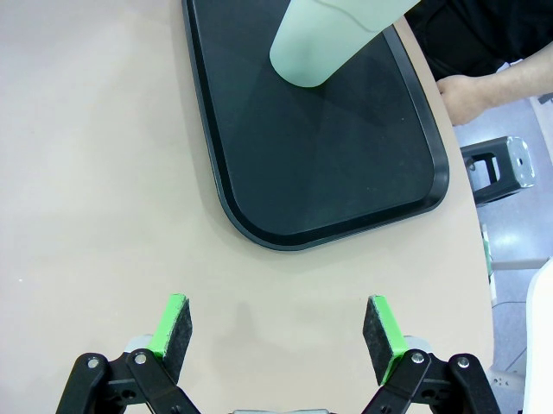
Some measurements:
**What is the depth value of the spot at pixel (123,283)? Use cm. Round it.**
23 centimetres or so.

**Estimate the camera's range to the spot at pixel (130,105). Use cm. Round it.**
Roughly 25 centimetres.

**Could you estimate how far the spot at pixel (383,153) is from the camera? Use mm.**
315 millimetres, roughly.

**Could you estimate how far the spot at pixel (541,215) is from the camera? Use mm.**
It's roughly 1797 millimetres from the lens.

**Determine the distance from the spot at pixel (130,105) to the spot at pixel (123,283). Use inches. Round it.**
roughly 6 inches

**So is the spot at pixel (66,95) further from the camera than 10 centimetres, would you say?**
yes

